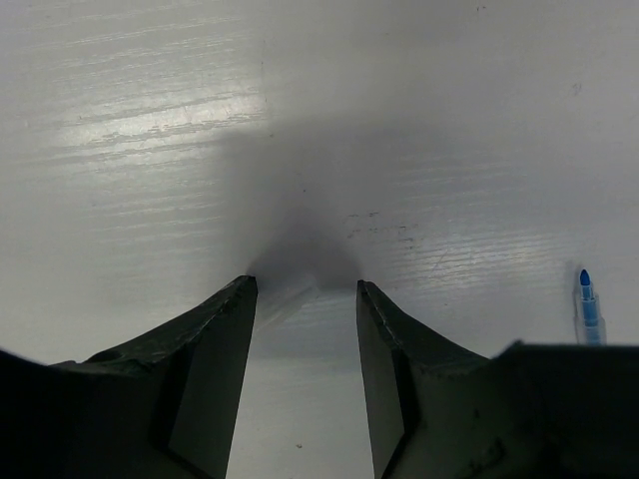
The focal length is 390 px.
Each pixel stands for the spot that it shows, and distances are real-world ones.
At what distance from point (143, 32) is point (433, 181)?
0.347 ft

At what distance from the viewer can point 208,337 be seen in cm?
9.3

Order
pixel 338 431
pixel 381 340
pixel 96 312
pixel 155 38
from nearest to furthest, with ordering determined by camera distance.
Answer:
pixel 381 340 < pixel 155 38 < pixel 96 312 < pixel 338 431

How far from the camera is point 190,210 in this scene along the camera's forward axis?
0.140 metres

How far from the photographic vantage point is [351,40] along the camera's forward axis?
0.122 m

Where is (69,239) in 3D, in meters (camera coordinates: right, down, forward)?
(-0.091, -0.001, 0.142)

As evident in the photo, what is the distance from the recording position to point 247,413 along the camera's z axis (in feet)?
0.579

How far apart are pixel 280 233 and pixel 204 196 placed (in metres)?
0.030

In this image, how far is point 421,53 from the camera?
0.124 metres

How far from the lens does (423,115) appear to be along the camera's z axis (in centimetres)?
13.1

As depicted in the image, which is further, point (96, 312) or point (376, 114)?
point (96, 312)

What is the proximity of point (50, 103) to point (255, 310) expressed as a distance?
3.91 inches

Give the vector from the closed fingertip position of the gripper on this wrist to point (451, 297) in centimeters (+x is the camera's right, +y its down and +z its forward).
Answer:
(6.0, 0.6, 0.9)

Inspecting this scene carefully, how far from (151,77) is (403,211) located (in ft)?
0.314

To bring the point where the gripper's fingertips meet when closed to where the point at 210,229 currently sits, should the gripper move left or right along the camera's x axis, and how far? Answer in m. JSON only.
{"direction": "left", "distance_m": 0.034}

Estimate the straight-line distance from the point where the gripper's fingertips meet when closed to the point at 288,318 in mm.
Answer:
18

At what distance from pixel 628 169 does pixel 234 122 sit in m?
0.142

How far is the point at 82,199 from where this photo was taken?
136mm

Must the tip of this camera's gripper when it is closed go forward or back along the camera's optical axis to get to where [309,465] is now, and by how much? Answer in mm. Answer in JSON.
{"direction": "forward", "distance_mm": 42}

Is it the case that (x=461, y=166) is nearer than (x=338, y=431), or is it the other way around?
(x=461, y=166)

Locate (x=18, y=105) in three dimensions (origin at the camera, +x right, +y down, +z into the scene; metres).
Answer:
(-0.096, -0.044, 0.124)

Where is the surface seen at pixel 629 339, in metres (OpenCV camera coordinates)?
(0.137, 0.043, 0.171)

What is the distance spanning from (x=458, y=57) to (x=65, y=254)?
15.4 centimetres

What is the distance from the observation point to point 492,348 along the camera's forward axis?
0.556ft

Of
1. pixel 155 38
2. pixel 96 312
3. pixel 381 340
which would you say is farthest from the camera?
pixel 96 312

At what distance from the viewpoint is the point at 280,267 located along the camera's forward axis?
0.492ft
